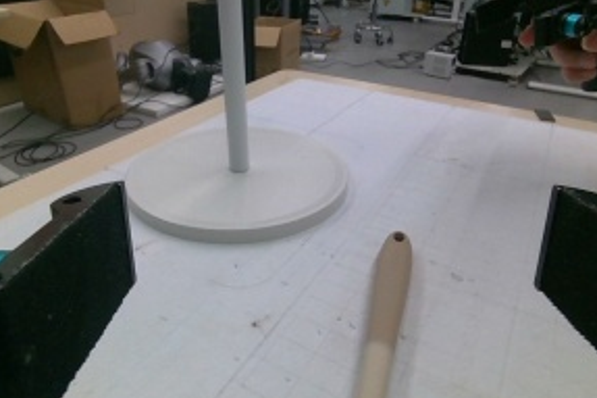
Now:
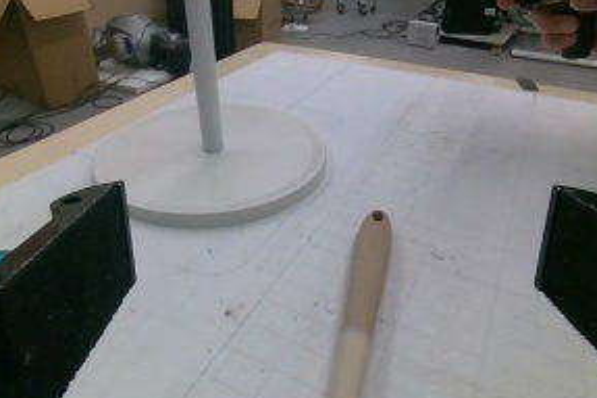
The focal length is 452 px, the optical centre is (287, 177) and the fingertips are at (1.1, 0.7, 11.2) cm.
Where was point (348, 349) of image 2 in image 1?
[371, 361]
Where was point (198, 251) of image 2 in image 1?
[225, 265]
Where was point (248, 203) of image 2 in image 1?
[273, 221]
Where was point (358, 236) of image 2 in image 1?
[380, 256]
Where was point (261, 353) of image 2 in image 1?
[286, 362]
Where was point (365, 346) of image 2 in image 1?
[387, 359]
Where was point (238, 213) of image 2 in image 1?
[263, 230]
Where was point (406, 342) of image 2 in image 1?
[427, 358]
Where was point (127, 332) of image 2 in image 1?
[159, 338]
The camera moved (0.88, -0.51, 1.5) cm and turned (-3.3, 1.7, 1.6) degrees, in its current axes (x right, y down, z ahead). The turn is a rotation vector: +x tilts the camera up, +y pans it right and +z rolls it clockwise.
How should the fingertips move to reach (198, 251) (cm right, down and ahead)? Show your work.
Same point in image 1: (225, 265)
Lens distortion: small
With the camera's turn undone = (225, 265) rotated by (3.3, -1.7, -1.6) degrees = (214, 240)
Parallax in x = 214 − 198 = 16 px
Pixels from centre = 214 − 287 = -73 px
Depth = (focal length × move right − pixels from centre × move ahead) / parallax = (452 × 0.88 − (-73) × 1.5) / 16 = (397.76 − (-109.5)) / 16 = 507.26 / 16 = 31.7 cm
Right of the camera = (x − centre x) × depth / focal length = (198 − 287) × 31.7 / 452 = -6.2 cm
Down from the camera = (y − centre y) × depth / focal length = (251 − 177) × 31.7 / 452 = 5.2 cm
From the fingertips = (right, down, depth) − fingertips = (-6.2, 5.2, 31.7) − (1.1, 0.7, 11.2) = (-7.3, 4.5, 20.5) cm
Between the fingers? no
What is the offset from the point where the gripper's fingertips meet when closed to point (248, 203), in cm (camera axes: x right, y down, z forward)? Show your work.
Same point in image 1: (273, 221)
Lens distortion: small
With the camera's turn undone = (273, 221) rotated by (3.3, -1.7, -1.6) degrees = (261, 195)
Parallax in x = 261 − 248 = 13 px
Pixels from centre = 261 − 287 = -26 px
Depth = (focal length × move right − pixels from centre × move ahead) / parallax = (452 × 0.88 − (-26) × 1.5) / 13 = (397.76 − (-39)) / 13 = 436.76 / 13 = 33.6 cm
Right of the camera = (x − centre x) × depth / focal length = (248 − 287) × 33.6 / 452 = -2.9 cm
Down from the camera = (y − centre y) × depth / focal length = (203 − 177) × 33.6 / 452 = 1.9 cm
From the fingertips = (right, down, depth) − fingertips = (-2.9, 1.9, 33.6) − (1.1, 0.7, 11.2) = (-4.0, 1.2, 22.4) cm
Between the fingers? no
